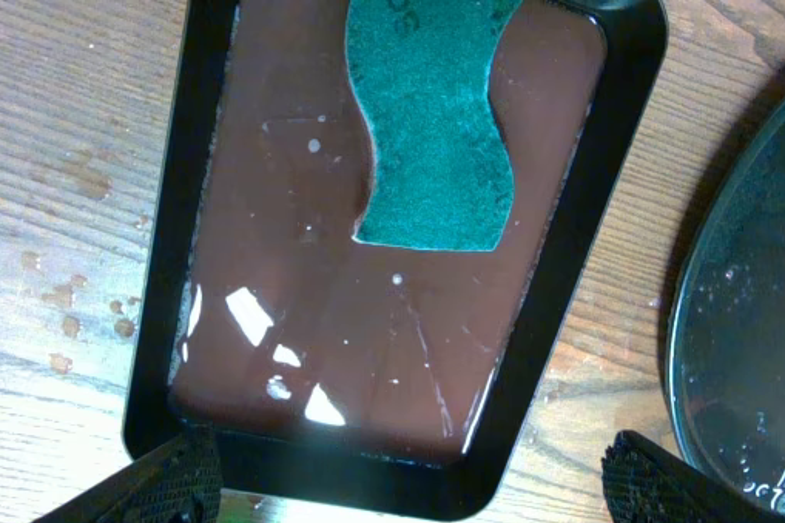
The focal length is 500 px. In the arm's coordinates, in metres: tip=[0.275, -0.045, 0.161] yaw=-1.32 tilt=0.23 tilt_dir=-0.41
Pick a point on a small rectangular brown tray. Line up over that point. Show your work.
Small rectangular brown tray: at (381, 355)
Spot straight below the gripper: (365, 256)
Gap right in the image ~ 0.009 m
Gap up in the image ~ -0.055 m
Image right, in the arm's axes = (cos(yaw), sin(yaw)) = (cos(-1.32), sin(-1.32)) = (0.248, -0.969)
Image up, in the arm's axes = (-sin(yaw), cos(yaw)) = (0.969, 0.248)
Move = gap right * image right + gap up * image up = 0.009 * (0.248, -0.969) + (-0.055) * (0.969, 0.248) = (-0.051, -0.022) m
Goal = tip + move = (0.275, -0.045) + (-0.051, -0.022) = (0.224, -0.067) m
Length of the move = sqrt((-0.051)**2 + (-0.022)**2) = 0.056 m
Lined up already (within 0.02 m)? 0.056 >= 0.02, so no
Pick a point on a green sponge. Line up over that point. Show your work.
Green sponge: at (434, 130)
Spot straight below the gripper: (365, 256)
Gap right in the image ~ 0.029 m
Gap up in the image ~ 0.063 m
Image right, in the arm's axes = (cos(yaw), sin(yaw)) = (cos(-1.32), sin(-1.32)) = (0.248, -0.969)
Image up, in the arm's axes = (-sin(yaw), cos(yaw)) = (0.969, 0.248)
Move = gap right * image right + gap up * image up = 0.029 * (0.248, -0.969) + 0.063 * (0.969, 0.248) = (0.068, -0.012) m
Goal = tip + move = (0.275, -0.045) + (0.068, -0.012) = (0.343, -0.057) m
Length of the move = sqrt(0.068**2 + (-0.012)**2) = 0.069 m
Lined up already (within 0.02 m)? 0.069 >= 0.02, so no
